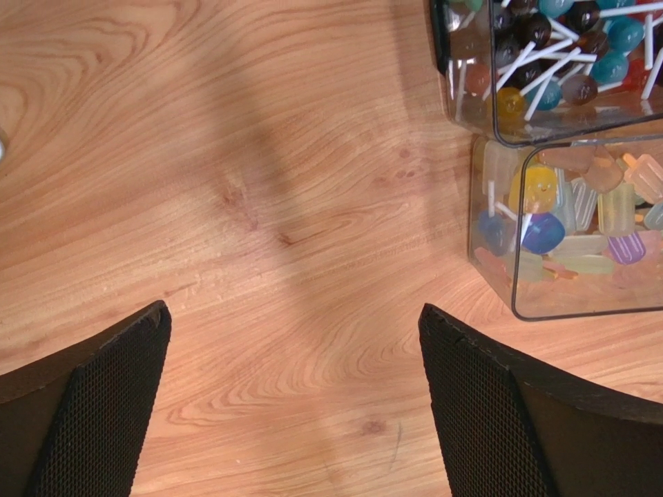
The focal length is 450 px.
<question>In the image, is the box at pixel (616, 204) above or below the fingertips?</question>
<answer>above</answer>
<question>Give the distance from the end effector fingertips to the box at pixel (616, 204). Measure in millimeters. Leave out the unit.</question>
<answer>200</answer>
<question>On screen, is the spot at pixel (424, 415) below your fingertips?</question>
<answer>yes</answer>
